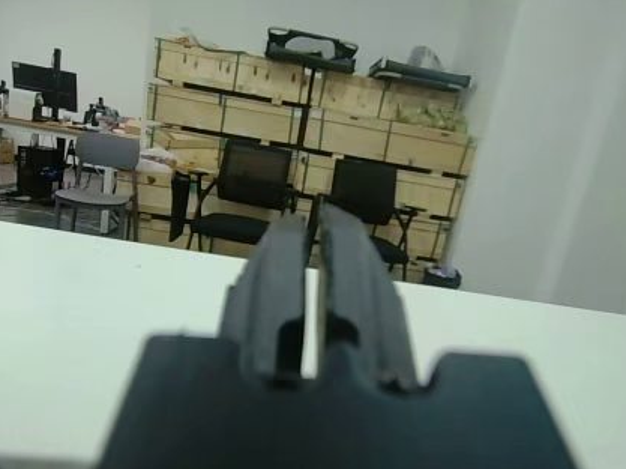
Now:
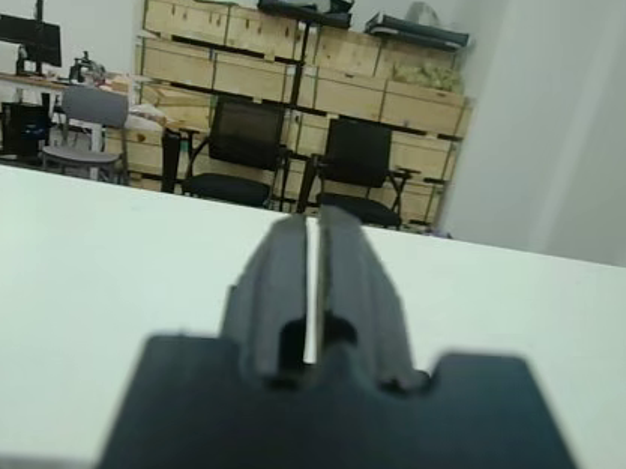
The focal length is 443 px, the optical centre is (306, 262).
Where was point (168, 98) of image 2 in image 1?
[179, 141]
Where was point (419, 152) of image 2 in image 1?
[425, 190]
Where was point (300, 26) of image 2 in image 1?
[306, 71]
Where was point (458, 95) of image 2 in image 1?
[462, 134]
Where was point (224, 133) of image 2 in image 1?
[232, 173]
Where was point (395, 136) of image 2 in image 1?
[400, 174]
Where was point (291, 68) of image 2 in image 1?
[298, 111]
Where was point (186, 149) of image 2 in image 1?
[195, 190]
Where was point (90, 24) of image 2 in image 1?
[105, 72]
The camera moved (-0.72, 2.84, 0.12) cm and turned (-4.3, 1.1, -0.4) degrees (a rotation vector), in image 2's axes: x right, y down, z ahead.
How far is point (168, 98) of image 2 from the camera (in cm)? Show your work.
Same point in image 1: (179, 141)
Lens distortion: small
Corrected for the turn = (179, 141) rotated by (4.3, -1.1, 0.4) degrees = (168, 103)
Disparity in y = 103 − 98 = 5 px, too small to triangulate
Depth ≈ 265.5 cm
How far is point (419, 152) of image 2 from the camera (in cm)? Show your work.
Same point in image 1: (425, 190)
Lens distortion: small
Corrected for the turn = (425, 190) rotated by (4.3, -1.1, 0.4) degrees = (418, 157)
Disparity in y = 157 − 152 = 5 px, too small to triangulate
Depth ≈ 286.1 cm
